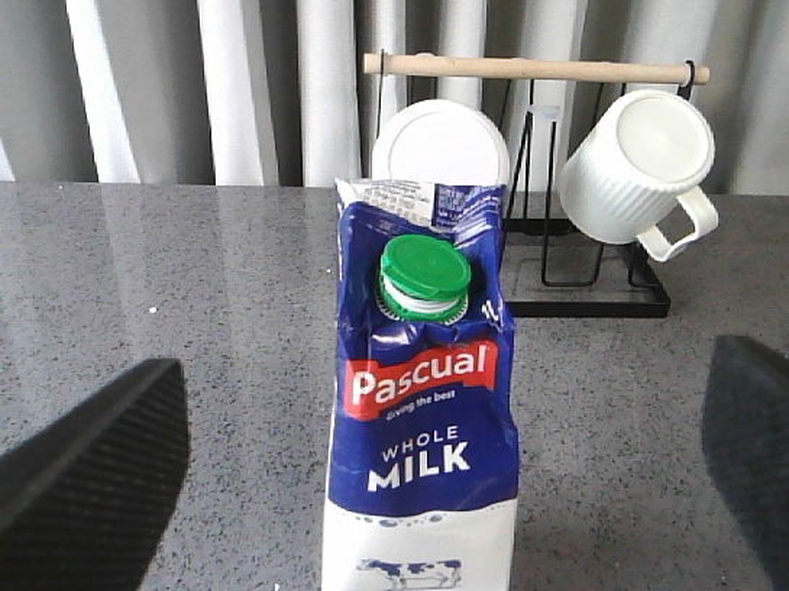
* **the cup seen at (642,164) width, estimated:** 9.9 cm
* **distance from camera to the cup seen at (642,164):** 44.7 cm
